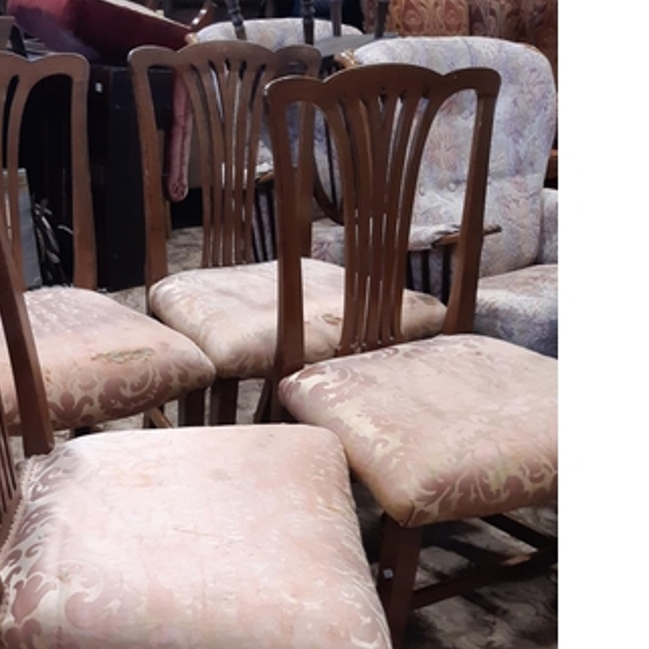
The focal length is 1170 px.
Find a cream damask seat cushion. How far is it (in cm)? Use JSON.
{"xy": [199, 563], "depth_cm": 131.5}
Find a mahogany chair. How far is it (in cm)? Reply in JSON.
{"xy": [114, 526], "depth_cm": 137.7}
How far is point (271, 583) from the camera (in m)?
1.29
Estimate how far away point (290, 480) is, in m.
1.48
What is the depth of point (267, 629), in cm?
126.1
